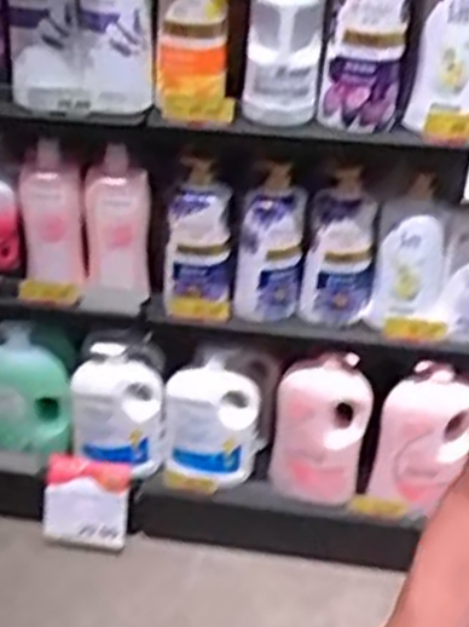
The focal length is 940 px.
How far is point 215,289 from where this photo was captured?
4.898 ft

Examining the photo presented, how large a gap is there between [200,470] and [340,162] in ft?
1.981

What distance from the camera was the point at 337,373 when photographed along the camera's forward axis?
1533 mm

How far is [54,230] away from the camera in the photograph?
144.3 cm

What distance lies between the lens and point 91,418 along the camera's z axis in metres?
1.615

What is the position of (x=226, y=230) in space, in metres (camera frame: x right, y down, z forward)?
(-0.013, -0.126, 1.442)

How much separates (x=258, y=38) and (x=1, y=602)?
103.8 cm

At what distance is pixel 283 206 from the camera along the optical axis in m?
1.396

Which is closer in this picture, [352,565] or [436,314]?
[436,314]

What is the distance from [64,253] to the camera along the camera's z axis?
4.803ft

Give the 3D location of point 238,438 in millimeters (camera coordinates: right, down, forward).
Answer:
(6, 217, 1628)

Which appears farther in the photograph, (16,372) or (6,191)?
(16,372)

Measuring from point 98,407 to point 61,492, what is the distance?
18.0 centimetres

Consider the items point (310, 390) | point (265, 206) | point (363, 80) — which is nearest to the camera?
point (363, 80)

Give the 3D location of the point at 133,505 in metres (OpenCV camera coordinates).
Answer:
(-0.184, 0.349, 1.688)

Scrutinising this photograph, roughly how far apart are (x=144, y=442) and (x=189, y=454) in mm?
83

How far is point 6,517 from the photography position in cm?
173.6

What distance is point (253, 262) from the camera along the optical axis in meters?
1.443

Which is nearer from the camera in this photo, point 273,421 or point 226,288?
point 226,288

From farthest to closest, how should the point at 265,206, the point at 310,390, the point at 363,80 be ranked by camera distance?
1. the point at 310,390
2. the point at 265,206
3. the point at 363,80

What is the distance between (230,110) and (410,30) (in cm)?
25.0

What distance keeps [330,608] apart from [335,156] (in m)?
0.768

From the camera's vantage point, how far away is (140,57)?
1.282m
